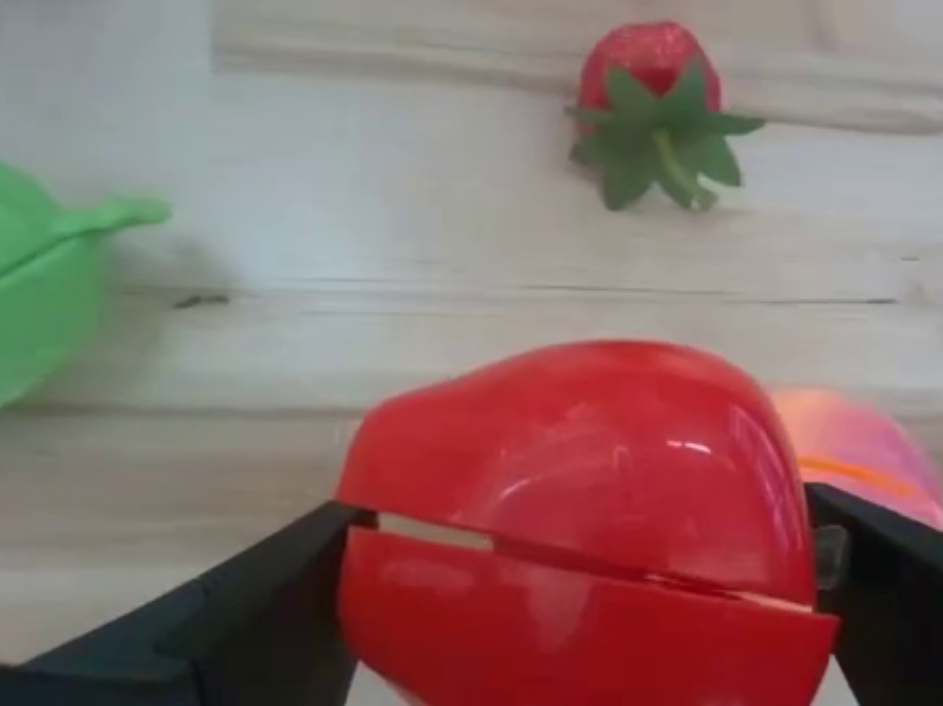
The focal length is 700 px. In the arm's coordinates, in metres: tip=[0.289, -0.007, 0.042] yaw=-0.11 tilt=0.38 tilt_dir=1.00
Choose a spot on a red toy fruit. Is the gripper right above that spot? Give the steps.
Red toy fruit: pixel (608, 646)
Going straight down, the gripper lands at: (588, 511)
Error right in the picture ~ -0.007 m (as if seen from straight overhead; perspective puts the point's pixel right of the landing spot)
Error up in the picture ~ -0.007 m
Picture right, in the arm's axes = (cos(yaw), sin(yaw)) = (cos(-0.11), sin(-0.11)) = (0.994, -0.110)
Picture up, in the arm's axes = (-sin(yaw), cos(yaw)) = (0.110, 0.994)
Move = error right * picture right + error up * picture up = -0.007 * (0.994, -0.110) + (-0.007) * (0.110, 0.994) = (-0.008, -0.006) m
Target = tip + move = (0.289, -0.007) + (-0.008, -0.006) = (0.281, -0.013) m
Length of the move = sqrt((-0.008)**2 + (-0.006)**2) = 0.010 m
Lined up (within 0.02 m)? 0.010 < 0.02, so yes
